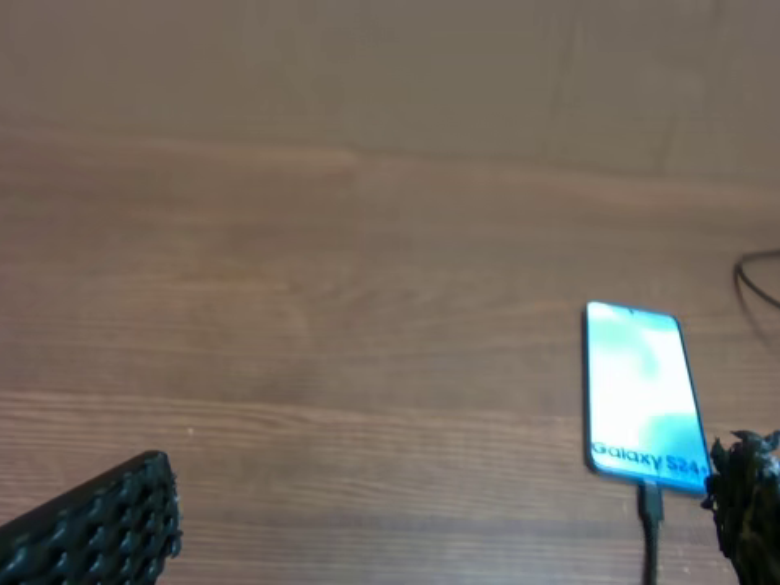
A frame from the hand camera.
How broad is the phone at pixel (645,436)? 79 millimeters
